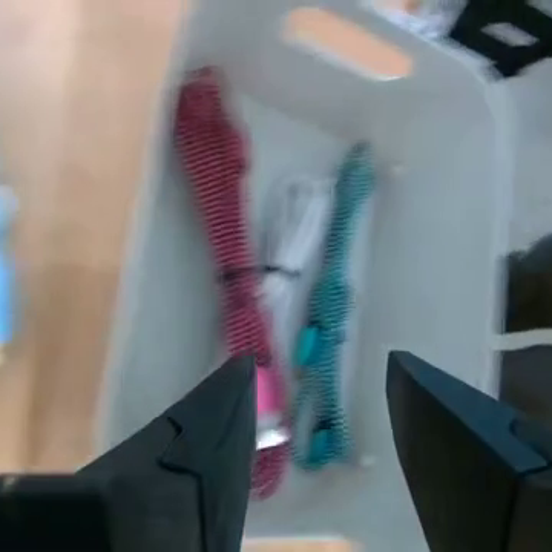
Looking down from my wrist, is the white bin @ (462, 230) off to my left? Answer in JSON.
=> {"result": false}
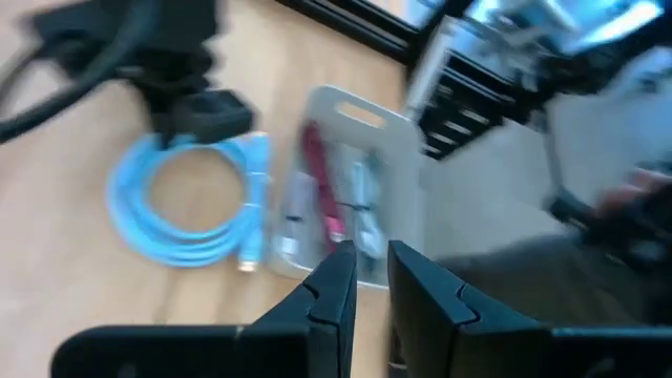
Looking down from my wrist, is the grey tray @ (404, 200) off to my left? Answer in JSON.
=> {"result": false}
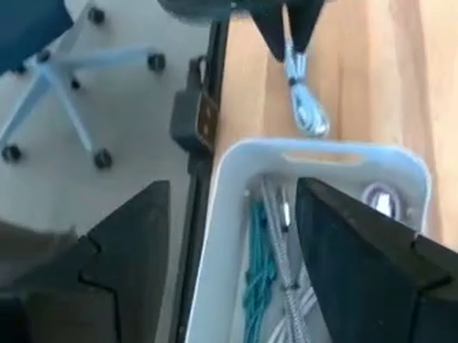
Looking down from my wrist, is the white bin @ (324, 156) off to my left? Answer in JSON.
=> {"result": false}
